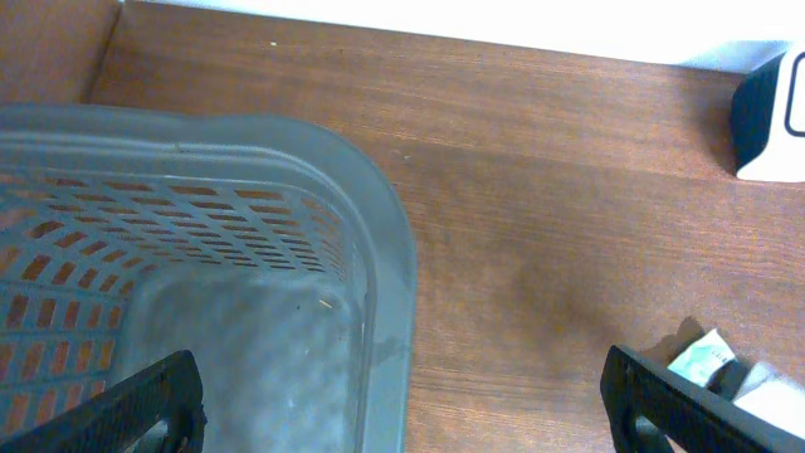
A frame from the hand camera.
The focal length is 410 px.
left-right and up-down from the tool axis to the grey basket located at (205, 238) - 15.6cm to the left; 7.6cm down
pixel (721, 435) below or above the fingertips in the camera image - below
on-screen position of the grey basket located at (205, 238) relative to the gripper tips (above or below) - above
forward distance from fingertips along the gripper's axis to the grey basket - 21.3cm
